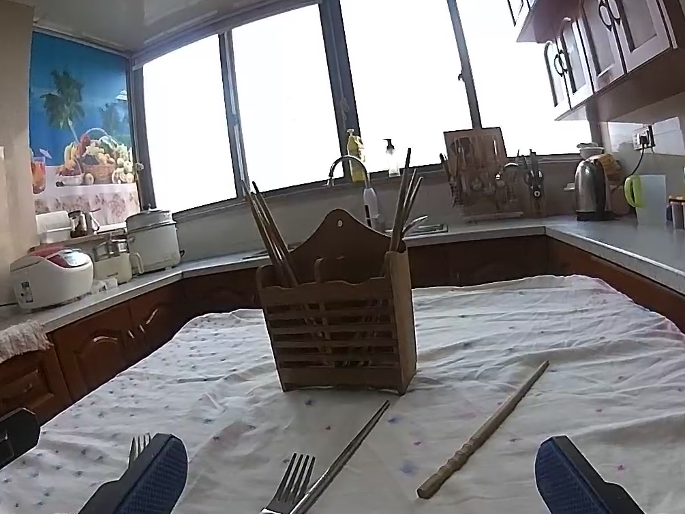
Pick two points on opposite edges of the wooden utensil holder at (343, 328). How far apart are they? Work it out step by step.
Real span: about 19.1 cm
Opposite edges: (328, 214), (343, 387)
Apparent span = sqrt((343 - 328)^2 + (387 - 214)^2) = 174 px
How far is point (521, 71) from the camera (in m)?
1.811
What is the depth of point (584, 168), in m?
1.305
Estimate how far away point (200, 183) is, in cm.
231.1
